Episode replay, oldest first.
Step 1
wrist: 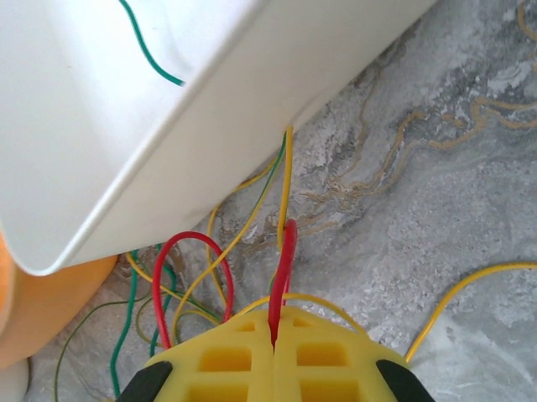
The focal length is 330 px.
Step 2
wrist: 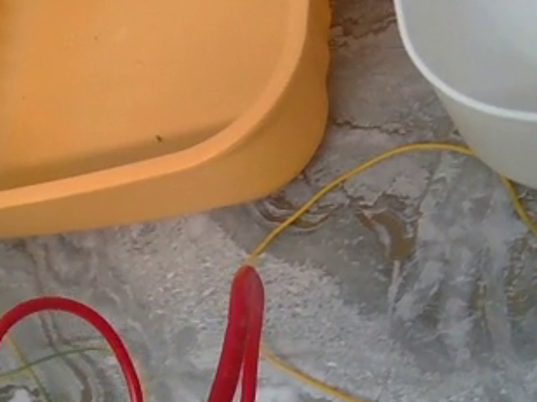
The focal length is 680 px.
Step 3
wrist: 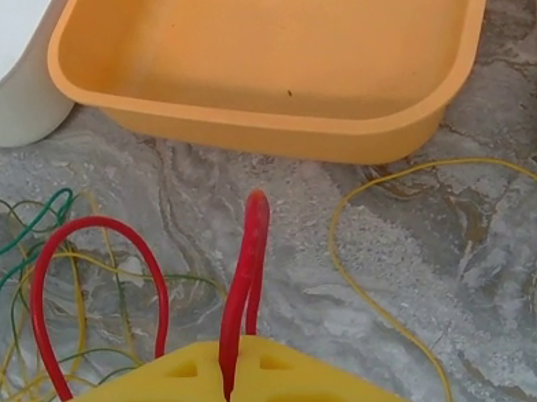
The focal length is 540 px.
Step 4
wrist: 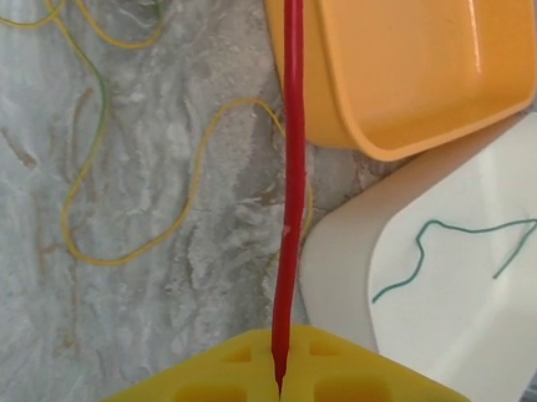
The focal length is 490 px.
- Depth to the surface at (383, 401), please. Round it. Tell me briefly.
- I'd estimate 0.07 meters.
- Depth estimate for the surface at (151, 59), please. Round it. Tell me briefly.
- Roughly 0.28 meters.
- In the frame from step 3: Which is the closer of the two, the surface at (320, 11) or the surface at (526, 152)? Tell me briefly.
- The surface at (526, 152), by the look of it.
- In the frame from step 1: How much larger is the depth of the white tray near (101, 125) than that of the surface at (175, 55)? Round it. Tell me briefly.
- The white tray near (101, 125) is 0.04 meters farther back.
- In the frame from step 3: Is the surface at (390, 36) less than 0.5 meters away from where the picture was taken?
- yes
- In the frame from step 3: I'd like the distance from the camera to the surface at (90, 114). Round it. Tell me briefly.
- The surface at (90, 114) sits about 0.38 meters away.
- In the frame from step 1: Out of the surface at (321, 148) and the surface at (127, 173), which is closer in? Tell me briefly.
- The surface at (127, 173) is closest.
